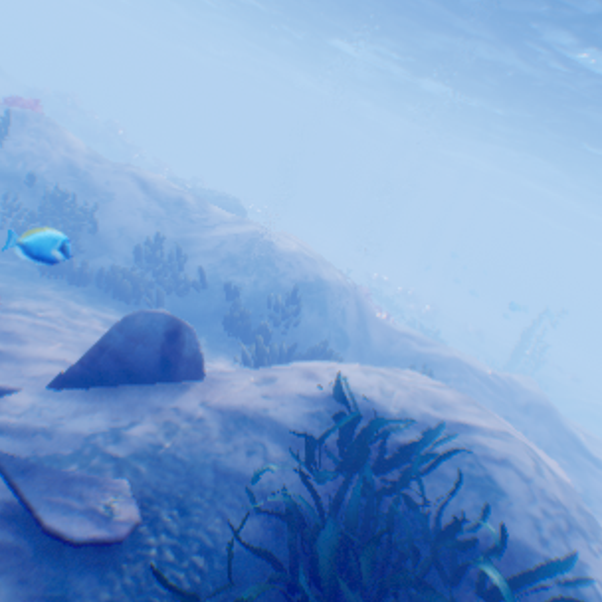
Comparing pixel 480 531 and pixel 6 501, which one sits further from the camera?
pixel 480 531

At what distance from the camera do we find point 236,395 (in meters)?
8.01

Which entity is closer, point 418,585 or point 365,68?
point 418,585

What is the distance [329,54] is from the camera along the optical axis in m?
40.1

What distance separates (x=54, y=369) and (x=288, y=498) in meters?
3.55

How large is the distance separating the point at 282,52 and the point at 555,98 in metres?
25.7

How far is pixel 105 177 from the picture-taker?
1770 cm

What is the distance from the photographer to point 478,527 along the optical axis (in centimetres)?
691

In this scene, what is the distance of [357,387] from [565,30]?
16759mm

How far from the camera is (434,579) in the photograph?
6.39 metres

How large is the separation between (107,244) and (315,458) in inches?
431

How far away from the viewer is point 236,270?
52.2 feet

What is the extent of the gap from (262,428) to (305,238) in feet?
150

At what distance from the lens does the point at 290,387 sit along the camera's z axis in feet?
27.6

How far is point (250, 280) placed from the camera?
15.8 metres

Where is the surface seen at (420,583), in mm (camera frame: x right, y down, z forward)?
(994, 2340, 5874)

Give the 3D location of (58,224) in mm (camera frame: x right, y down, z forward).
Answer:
(-6251, -2028, 15783)

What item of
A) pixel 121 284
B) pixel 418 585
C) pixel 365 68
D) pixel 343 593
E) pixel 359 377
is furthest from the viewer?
pixel 365 68

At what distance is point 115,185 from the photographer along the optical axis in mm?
17508

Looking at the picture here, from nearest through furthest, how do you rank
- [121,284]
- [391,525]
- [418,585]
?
[418,585] < [391,525] < [121,284]

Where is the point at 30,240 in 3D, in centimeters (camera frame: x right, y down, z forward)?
(-324, -76, 736)

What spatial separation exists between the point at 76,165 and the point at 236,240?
209 inches

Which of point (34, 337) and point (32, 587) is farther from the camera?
point (34, 337)
